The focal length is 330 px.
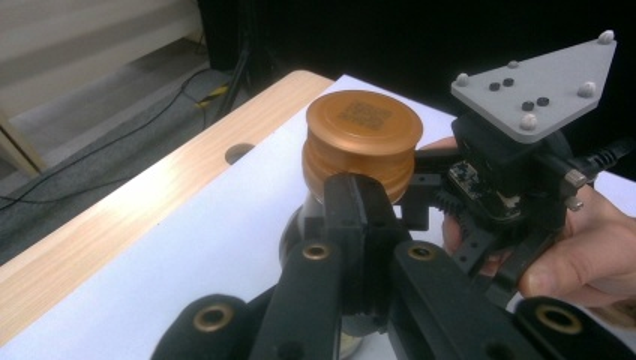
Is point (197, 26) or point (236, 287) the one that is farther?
point (197, 26)

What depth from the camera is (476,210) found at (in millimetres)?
170

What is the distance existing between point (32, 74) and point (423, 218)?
57.47 inches

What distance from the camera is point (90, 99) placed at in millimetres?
1633

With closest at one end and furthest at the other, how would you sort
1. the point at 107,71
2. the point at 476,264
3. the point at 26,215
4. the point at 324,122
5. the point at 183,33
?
the point at 324,122 < the point at 476,264 < the point at 26,215 < the point at 107,71 < the point at 183,33

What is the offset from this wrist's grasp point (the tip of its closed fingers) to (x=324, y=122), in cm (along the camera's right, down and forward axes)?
(-0.8, -2.8, 1.0)

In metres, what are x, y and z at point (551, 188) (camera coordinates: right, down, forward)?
(0.104, 0.004, 0.142)

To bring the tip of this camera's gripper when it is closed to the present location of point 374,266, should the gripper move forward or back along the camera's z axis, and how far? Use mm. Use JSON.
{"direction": "back", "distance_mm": 32}

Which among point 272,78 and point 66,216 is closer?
point 66,216

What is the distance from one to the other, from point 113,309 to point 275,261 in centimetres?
15.3

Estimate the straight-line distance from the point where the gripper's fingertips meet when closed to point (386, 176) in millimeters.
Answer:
20

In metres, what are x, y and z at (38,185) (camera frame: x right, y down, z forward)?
(-1.082, 0.023, 1.251)

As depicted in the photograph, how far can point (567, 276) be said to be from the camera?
0.15m

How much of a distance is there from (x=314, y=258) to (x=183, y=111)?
1720 mm

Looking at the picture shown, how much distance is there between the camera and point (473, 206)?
0.562 feet

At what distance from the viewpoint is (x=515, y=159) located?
0.14m

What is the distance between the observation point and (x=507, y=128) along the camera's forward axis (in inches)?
5.27

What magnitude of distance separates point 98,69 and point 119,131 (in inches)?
11.13

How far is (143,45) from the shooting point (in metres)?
1.46

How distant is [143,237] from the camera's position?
346 millimetres

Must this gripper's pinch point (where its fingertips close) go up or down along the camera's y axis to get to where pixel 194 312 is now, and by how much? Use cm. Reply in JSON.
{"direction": "down", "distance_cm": 1.7}

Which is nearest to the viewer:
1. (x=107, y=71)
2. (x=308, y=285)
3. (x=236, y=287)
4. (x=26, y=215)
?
(x=308, y=285)

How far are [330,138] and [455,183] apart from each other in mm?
103

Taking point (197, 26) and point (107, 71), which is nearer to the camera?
point (107, 71)

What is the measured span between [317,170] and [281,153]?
31.9 centimetres

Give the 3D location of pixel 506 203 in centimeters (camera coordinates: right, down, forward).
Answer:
(9.5, 1.2, 16.2)

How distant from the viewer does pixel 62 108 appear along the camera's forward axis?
157.0 cm
